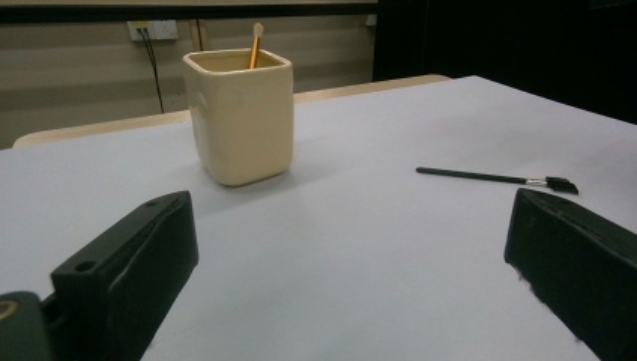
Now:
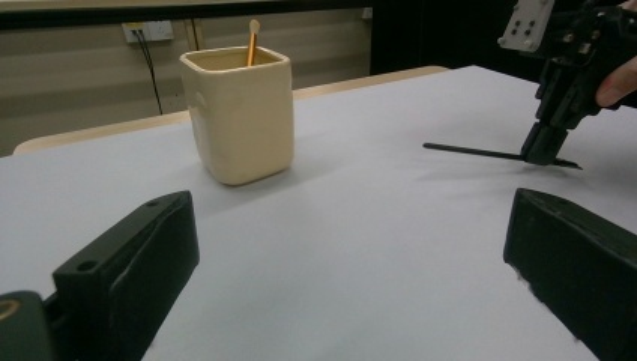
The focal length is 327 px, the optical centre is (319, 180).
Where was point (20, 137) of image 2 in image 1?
[19, 131]
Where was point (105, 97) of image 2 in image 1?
[108, 93]
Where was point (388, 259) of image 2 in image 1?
[382, 265]
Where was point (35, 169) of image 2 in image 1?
[34, 163]
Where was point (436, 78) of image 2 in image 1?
[437, 87]
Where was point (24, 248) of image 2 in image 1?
[20, 242]
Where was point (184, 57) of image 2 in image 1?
[187, 58]
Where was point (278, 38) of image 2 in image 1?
[282, 41]
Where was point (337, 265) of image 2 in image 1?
[331, 269]
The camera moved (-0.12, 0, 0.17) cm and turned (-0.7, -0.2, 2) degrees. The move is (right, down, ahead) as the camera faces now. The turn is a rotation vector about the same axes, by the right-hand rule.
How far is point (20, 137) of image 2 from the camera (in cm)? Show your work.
Match in image 1: (19, 131)
Lens distortion: small
Corrected for the turn = (19, 131) rotated by (0.7, 0.2, -2) degrees = (19, 138)
Disparity in x = 19 - 20 = -1 px, too small to triangulate
Estimated depth ~ 118.4 cm
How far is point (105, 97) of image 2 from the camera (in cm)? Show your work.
Match in image 1: (108, 93)
Lens distortion: small
Corrected for the turn = (108, 93) rotated by (0.7, 0.2, -2) degrees = (106, 96)
Disparity in x = 106 - 105 = 1 px, too small to triangulate
Estimated depth ~ 127.5 cm
